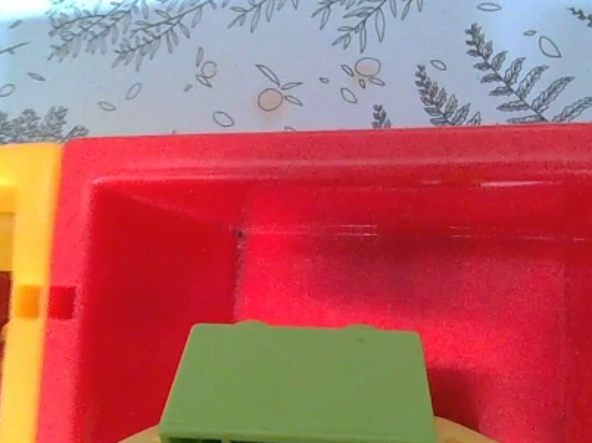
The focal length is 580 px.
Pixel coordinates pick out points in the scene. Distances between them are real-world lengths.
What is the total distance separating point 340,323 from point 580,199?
85mm

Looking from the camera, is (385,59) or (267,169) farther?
(385,59)

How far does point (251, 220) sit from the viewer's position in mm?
166

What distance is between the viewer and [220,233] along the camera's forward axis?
172 mm

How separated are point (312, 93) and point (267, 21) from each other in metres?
0.032

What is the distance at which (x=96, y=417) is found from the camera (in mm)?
117

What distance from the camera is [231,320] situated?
18.3cm

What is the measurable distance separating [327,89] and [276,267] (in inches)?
2.39

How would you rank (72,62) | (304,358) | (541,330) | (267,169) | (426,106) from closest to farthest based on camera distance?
(304,358)
(267,169)
(541,330)
(426,106)
(72,62)

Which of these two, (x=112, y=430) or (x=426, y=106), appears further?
(x=426, y=106)

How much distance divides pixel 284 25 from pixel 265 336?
0.140 meters

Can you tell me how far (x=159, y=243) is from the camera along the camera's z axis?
13.9 centimetres

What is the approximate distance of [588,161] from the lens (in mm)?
93

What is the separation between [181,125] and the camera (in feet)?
0.669

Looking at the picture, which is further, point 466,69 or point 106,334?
point 466,69

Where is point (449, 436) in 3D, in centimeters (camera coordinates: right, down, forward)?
(2.2, 3.1, 8.3)

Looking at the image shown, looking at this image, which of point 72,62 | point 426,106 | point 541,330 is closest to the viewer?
point 541,330

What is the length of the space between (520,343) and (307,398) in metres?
0.105

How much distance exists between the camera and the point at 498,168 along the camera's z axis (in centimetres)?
9.8

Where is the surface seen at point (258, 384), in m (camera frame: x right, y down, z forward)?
(-0.005, 0.022, 0.076)

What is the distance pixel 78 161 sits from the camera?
119 millimetres

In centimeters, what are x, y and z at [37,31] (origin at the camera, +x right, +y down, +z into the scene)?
(-10.4, -7.6, 22.9)
